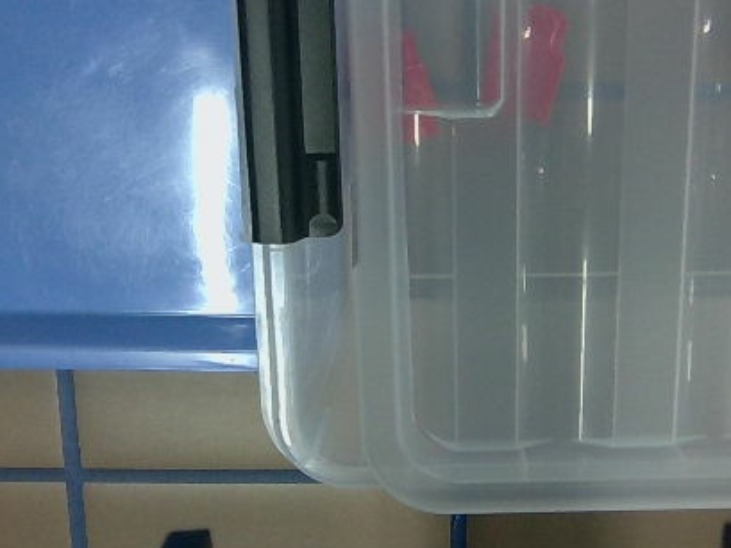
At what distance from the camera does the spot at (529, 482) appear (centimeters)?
Approximately 29.8 centimeters
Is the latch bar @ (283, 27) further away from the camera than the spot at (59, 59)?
No
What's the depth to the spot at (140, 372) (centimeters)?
Approximately 49.8 centimeters
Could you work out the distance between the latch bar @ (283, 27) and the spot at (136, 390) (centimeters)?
Approximately 29.3 centimeters
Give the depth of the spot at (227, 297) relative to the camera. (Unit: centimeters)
Approximately 48.1 centimeters
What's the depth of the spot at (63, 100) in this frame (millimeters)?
Approximately 455 millimeters
